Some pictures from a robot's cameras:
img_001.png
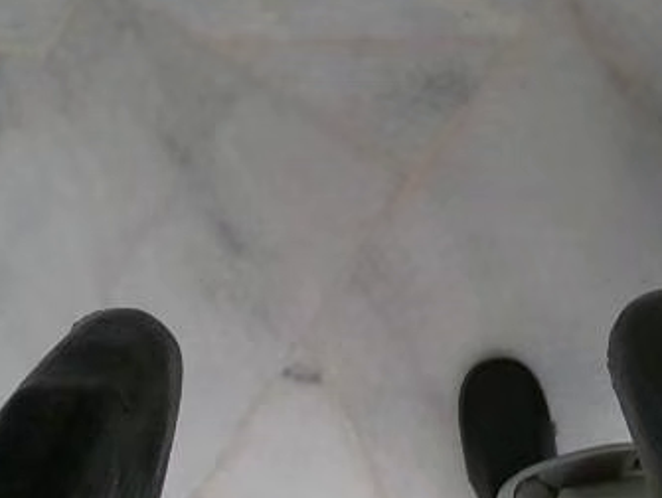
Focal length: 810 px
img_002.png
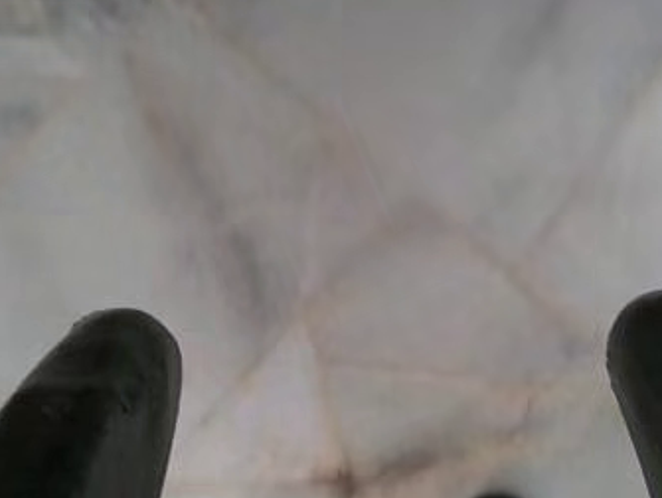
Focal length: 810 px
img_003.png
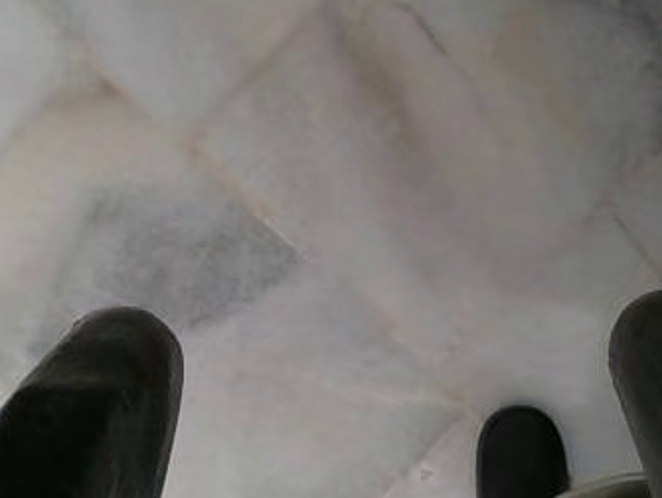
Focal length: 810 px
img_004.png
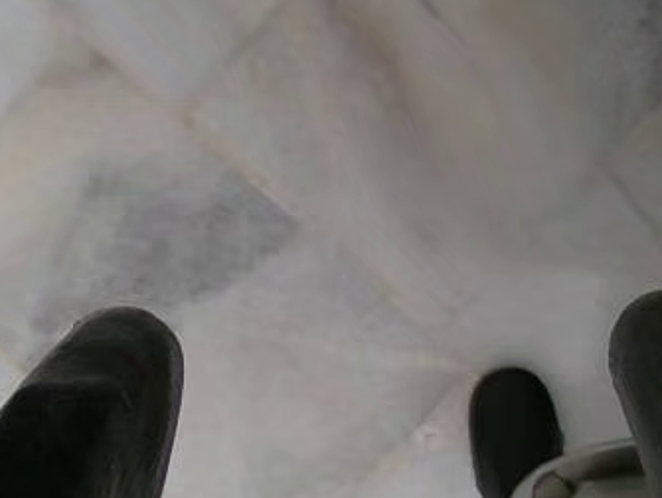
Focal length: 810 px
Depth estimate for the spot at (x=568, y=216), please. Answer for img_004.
638mm
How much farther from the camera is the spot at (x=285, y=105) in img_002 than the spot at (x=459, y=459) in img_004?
96mm
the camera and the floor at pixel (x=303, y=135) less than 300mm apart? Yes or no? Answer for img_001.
no
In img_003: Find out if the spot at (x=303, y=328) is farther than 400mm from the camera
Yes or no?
yes
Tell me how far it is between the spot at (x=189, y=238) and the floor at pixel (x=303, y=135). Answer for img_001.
127mm
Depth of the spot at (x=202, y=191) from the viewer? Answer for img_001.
672mm
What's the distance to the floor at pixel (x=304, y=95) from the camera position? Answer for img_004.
668mm
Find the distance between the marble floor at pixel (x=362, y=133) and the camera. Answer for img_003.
663mm
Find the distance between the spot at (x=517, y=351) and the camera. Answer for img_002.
654mm
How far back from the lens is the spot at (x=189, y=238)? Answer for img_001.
671mm
